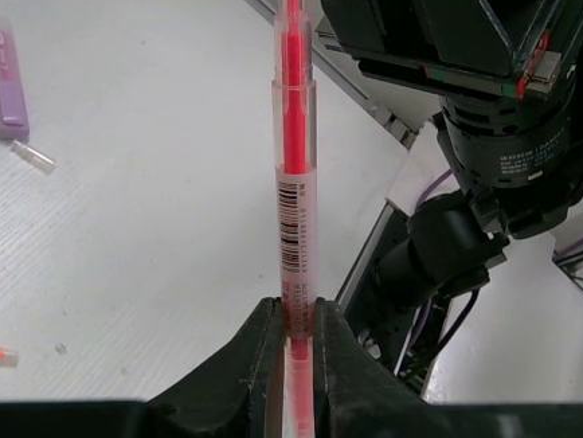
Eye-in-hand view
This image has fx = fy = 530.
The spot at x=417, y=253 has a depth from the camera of 19.5 inches.
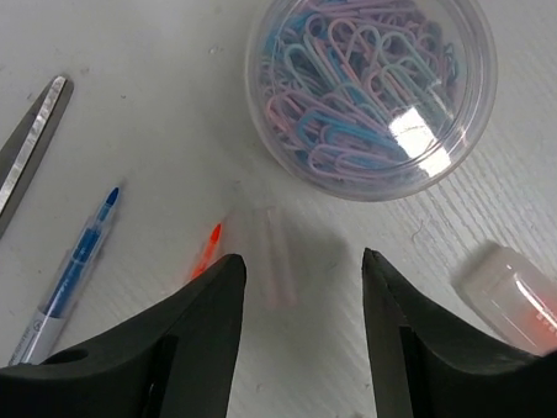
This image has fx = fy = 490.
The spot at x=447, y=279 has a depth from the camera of 6.5 inches.
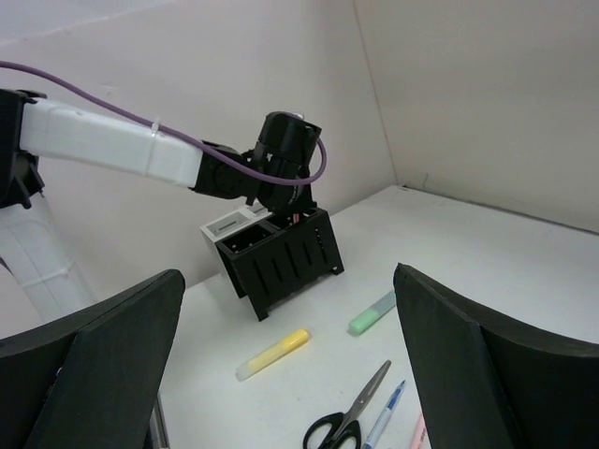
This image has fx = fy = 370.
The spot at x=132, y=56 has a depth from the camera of 27.8 inches.
